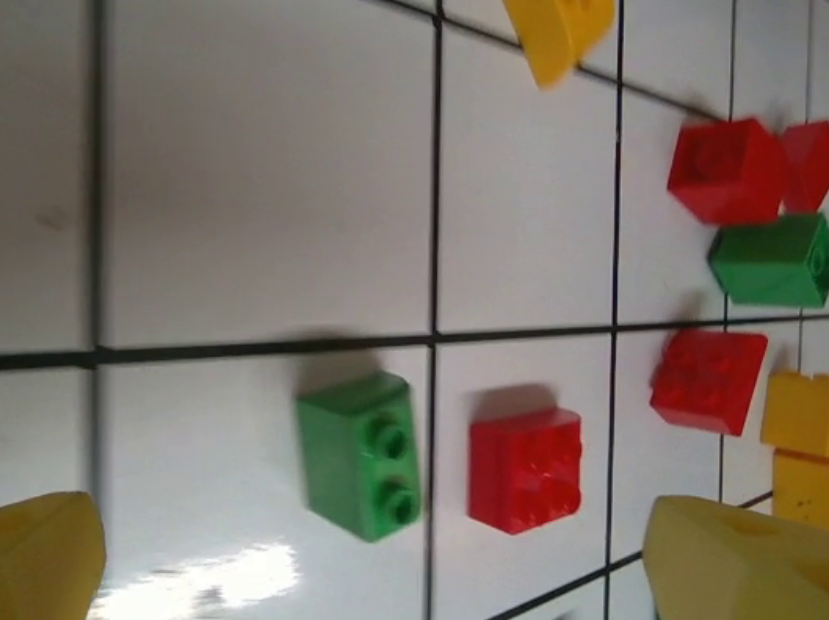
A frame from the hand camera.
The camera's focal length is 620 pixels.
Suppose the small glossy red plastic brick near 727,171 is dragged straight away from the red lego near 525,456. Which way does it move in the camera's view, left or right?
right
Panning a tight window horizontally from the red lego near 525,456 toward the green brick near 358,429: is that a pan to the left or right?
left
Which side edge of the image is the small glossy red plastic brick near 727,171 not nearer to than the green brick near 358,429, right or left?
left
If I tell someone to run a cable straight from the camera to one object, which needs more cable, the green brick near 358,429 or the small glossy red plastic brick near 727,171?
the small glossy red plastic brick
